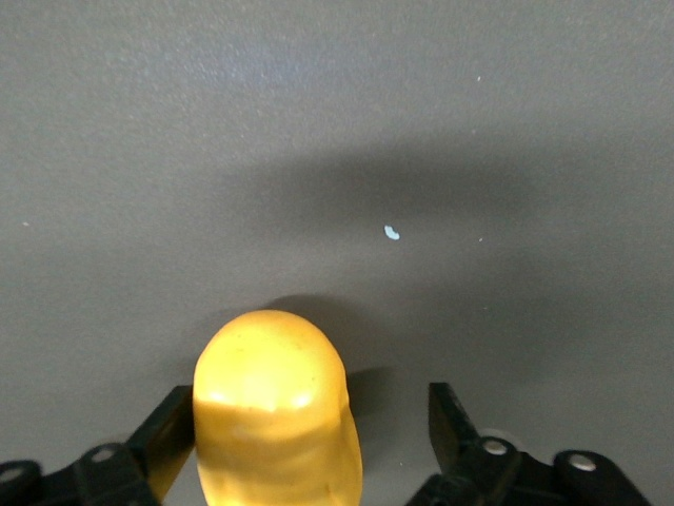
<question>Given the spot at (55, 277) and the spot at (303, 486), return the one closer to the camera.
[A] the spot at (55, 277)
[B] the spot at (303, 486)</question>
<answer>[B]</answer>
<question>Relative to the camera, is the spot at (305, 385) nearer than the spot at (57, 441)?
[A] Yes
[B] No</question>
<answer>[A]</answer>
<question>What's the depth to the spot at (411, 100)?
[A] 7.0 cm
[B] 13.1 cm</question>
<answer>[B]</answer>
<question>Please tell me the depth of the spot at (335, 445) as seen from the camera.
[A] 12.8 cm
[B] 8.4 cm</question>
<answer>[A]</answer>
<question>Measure the spot at (305, 54) to the spot at (305, 385), straight line.
[A] 4.5 cm
[B] 15.4 cm
[C] 6.8 cm
[D] 10.2 cm</question>
<answer>[D]</answer>
<question>how far away is the spot at (305, 54) from the camera in this shot
[A] 12.7 cm
[B] 26.3 cm
[C] 112.0 cm
[D] 54.2 cm</question>
<answer>[A]</answer>
<question>How far apart, point to point, are the spot at (57, 441) and the spot at (55, 277)?
[A] 10.5 cm
[B] 7.3 cm
[C] 5.0 cm</question>
<answer>[B]</answer>
